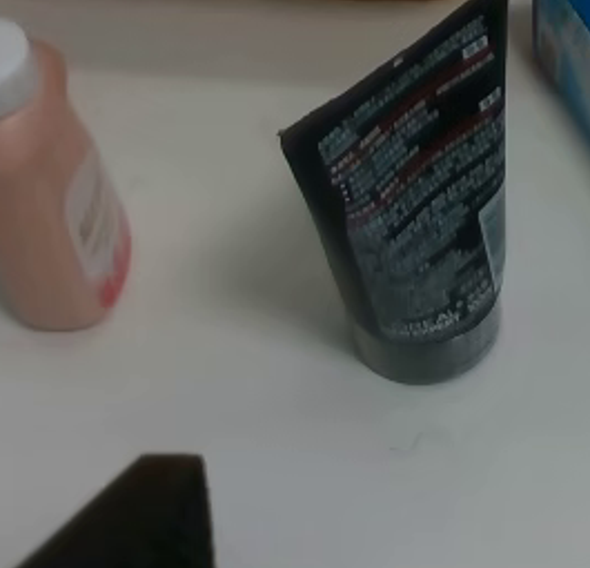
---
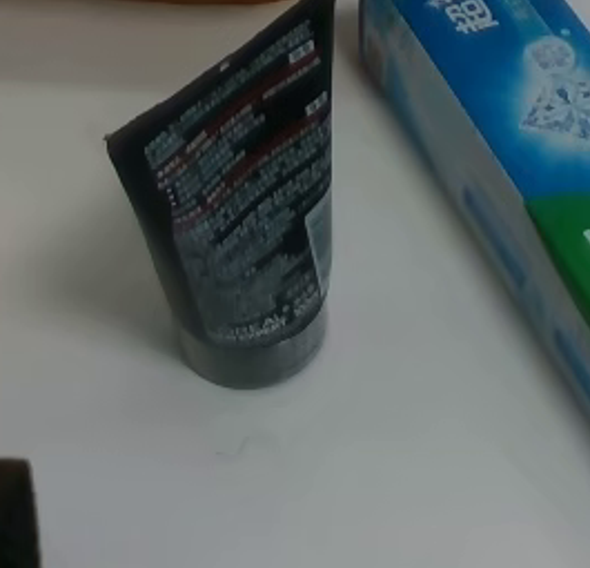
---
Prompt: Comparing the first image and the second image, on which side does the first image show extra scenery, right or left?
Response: left

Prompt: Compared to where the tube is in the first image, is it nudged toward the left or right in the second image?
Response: left

